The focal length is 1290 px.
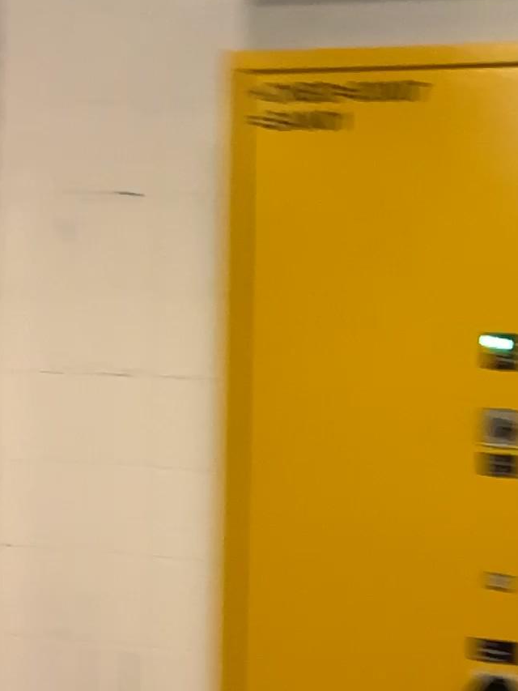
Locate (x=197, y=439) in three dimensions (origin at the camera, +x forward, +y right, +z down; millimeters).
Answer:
(2166, -101, 156)

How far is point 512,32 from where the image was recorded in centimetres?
168

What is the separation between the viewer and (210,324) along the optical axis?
7.06 feet

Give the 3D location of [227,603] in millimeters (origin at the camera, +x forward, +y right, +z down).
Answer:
(2148, -50, 425)

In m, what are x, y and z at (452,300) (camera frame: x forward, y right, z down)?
(1.68, 0.25, -0.06)

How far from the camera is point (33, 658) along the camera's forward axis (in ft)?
7.43

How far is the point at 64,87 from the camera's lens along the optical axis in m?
2.23

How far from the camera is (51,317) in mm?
2244

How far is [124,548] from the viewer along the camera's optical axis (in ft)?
7.28

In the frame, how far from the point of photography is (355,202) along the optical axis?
1731 mm

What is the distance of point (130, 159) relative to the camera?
7.21 ft

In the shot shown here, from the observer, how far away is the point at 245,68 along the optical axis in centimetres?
187
